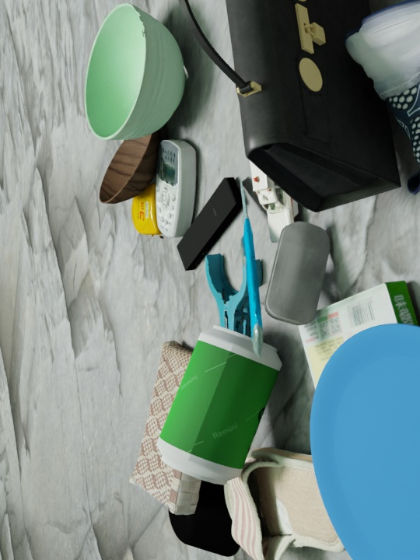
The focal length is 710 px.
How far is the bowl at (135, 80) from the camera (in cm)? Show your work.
Edges: (125, 3), (125, 140)
Real size across the line of sight ~ 15.5 cm
Size in the image = 140 - 3 = 137 px
Depth = focal length * real size / size in the image = 710 * 15.5 / 137 = 80.3 cm
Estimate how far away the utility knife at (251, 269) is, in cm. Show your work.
Edges: (244, 187), (257, 355)
Real size across the line of sight ~ 15.8 cm
Size in the image = sqrt((257 - 244)**2 + (355 - 187)**2) = 169 px
Depth = focal length * real size / size in the image = 710 * 15.8 / 169 = 66.4 cm
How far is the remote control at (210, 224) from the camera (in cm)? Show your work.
Edges: (239, 184), (182, 262)
Real size across the line of sight ~ 10.8 cm
Size in the image = sqrt((239 - 182)**2 + (262 - 184)**2) = 97 px
Depth = focal length * real size / size in the image = 710 * 10.8 / 97 = 79.1 cm
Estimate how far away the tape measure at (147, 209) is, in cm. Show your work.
Edges: (150, 184), (156, 235)
Real size across the line of sight ~ 6.5 cm
Size in the image = sqrt((156 - 150)**2 + (235 - 184)**2) = 51 px
Depth = focal length * real size / size in the image = 710 * 6.5 / 51 = 90.5 cm
